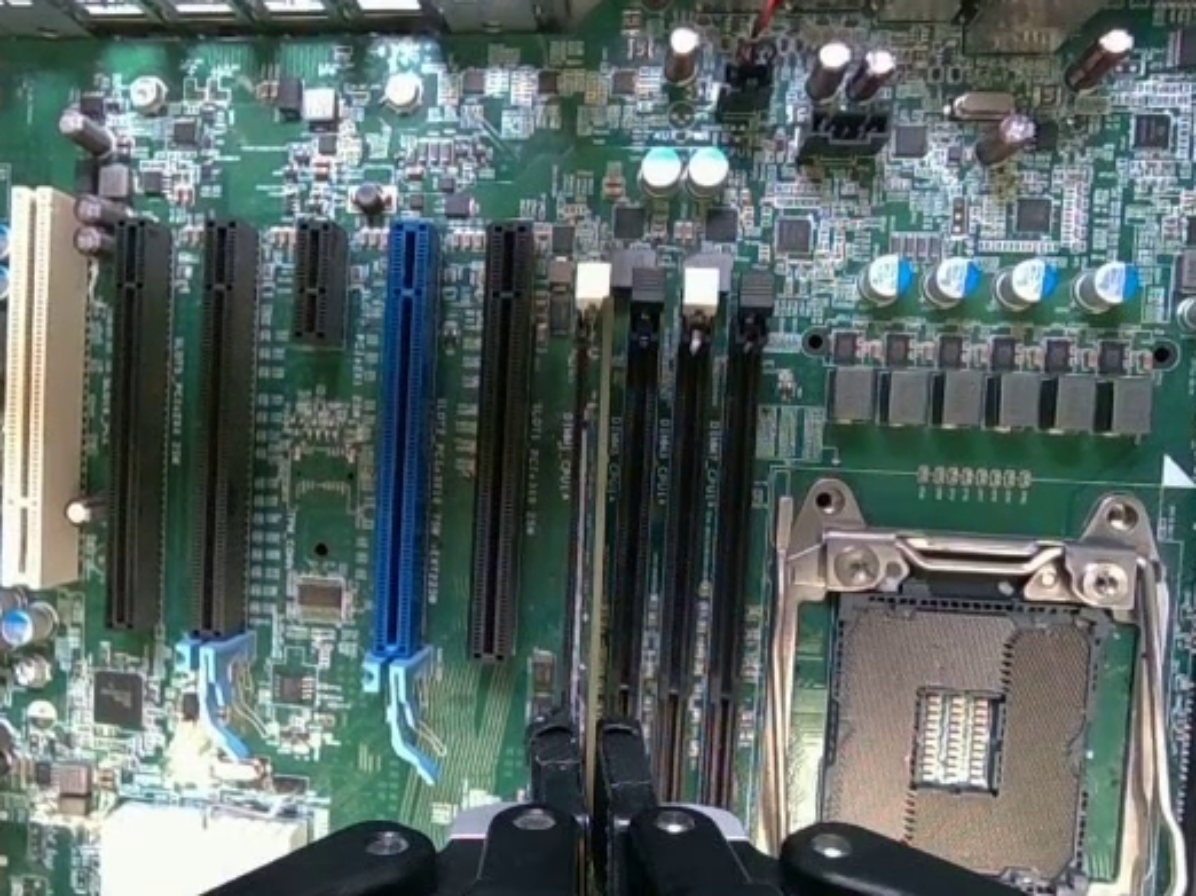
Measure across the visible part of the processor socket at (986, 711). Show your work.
Actual size ≈ 7.6 cm
Opposite edges: (766, 701), (1167, 720)
Apparent size = √((1167 - 766)² + (720 - 701)²) = 401 px
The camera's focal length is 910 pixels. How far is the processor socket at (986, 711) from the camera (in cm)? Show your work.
Distance = focal length × actual size / apparent size = 910 × 7.6 / 401 = 17.2 cm
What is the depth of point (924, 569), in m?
0.178
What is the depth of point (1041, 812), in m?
0.177
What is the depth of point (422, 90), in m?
0.190
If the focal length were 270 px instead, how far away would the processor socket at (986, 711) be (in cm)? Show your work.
Distance = focal length × actual size / apparent size = 270 × 7.6 / 401 = 5.1 cm
